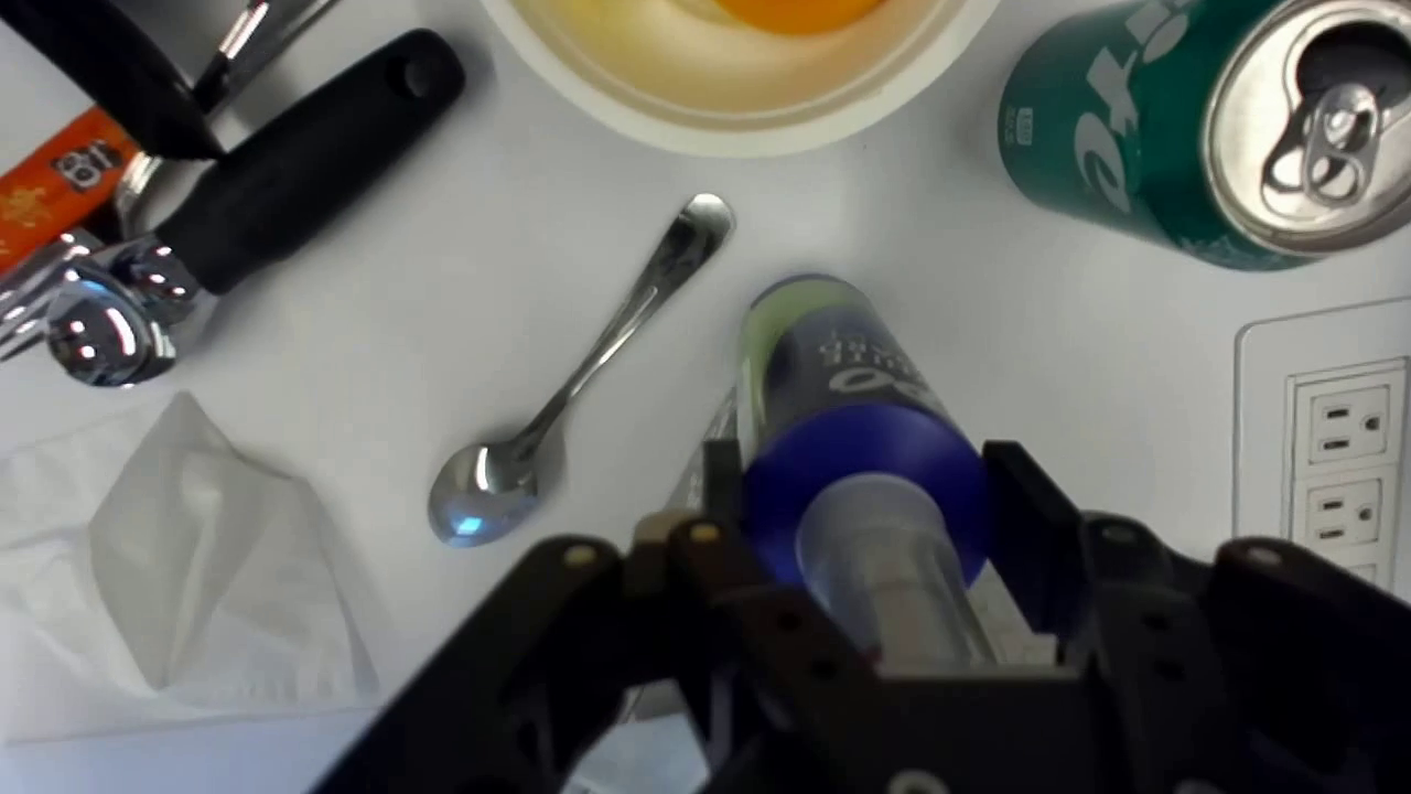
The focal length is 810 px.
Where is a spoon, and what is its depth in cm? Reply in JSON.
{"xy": [482, 505], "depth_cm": 31.5}
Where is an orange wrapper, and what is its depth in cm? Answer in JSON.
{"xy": [61, 183], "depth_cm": 28.4}
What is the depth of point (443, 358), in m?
0.309
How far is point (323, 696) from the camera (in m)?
0.359
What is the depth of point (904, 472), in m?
0.152
